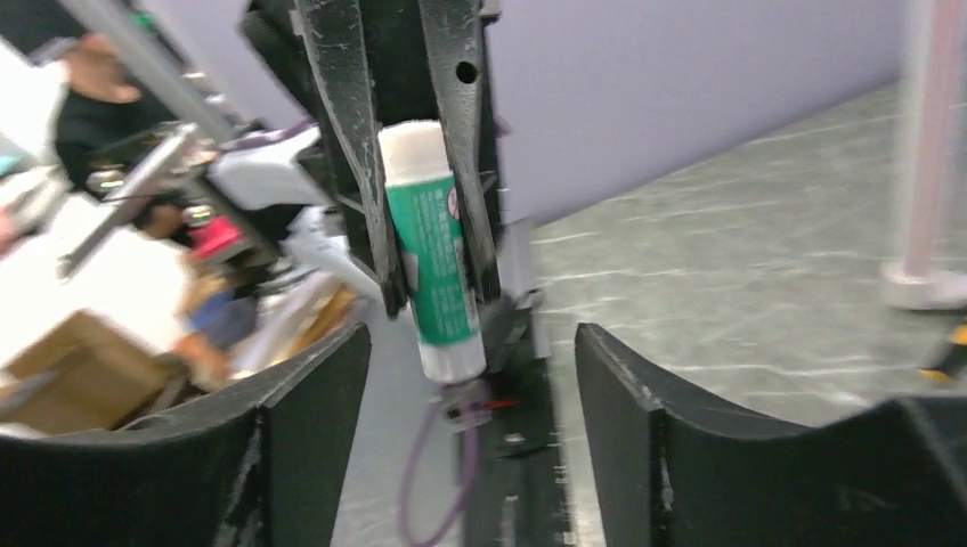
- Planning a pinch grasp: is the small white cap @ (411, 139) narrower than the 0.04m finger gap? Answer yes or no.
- Yes.
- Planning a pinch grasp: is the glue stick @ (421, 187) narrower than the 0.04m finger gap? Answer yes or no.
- Yes.
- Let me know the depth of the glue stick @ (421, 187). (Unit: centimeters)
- 13.0cm.
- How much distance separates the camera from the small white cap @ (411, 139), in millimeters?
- 130mm.
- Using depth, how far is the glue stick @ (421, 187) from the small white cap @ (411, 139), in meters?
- 0.013m.
